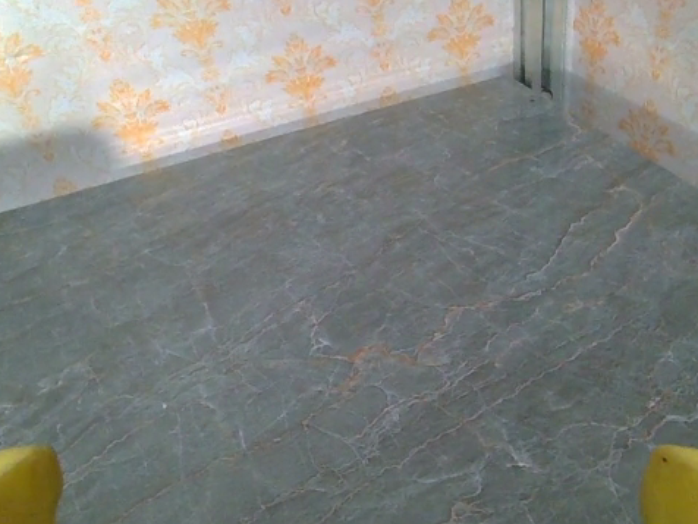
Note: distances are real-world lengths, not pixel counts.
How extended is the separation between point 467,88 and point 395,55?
68mm

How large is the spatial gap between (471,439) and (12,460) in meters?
0.162

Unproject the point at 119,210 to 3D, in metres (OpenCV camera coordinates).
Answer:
(-0.163, -0.036, 0.406)

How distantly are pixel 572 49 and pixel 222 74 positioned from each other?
294mm

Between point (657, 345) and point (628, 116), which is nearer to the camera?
point (657, 345)

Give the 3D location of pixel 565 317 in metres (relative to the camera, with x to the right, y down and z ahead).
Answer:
(0.095, 0.024, 0.251)

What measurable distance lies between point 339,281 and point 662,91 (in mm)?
278

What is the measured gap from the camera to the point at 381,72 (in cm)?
49.4

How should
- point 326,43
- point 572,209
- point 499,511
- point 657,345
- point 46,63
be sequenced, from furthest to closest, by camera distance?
point 326,43 > point 46,63 > point 572,209 > point 657,345 > point 499,511

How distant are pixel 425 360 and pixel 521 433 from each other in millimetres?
52

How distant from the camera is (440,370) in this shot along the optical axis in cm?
24.0

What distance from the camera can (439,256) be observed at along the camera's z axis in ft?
0.989

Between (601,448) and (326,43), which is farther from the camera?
(326,43)

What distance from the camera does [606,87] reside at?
0.455m

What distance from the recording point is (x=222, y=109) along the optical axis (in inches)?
18.69

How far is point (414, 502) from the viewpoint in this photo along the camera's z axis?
0.639ft

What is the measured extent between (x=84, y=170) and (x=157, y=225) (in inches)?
5.45

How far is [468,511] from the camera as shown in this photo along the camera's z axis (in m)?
0.189

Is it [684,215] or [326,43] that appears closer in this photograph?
[684,215]

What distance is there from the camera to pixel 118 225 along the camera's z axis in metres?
0.388

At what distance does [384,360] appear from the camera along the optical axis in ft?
0.819

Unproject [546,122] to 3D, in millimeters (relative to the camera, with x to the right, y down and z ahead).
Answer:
(141, -99, 407)

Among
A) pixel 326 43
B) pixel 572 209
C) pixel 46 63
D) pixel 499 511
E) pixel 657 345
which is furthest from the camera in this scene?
pixel 326 43
